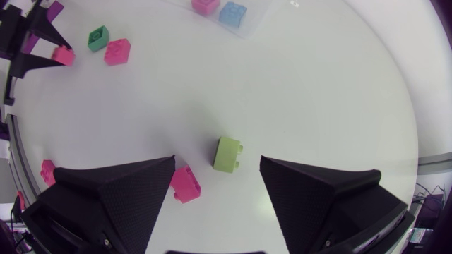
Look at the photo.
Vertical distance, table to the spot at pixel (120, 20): 0.0 cm
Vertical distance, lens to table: 17.8 cm
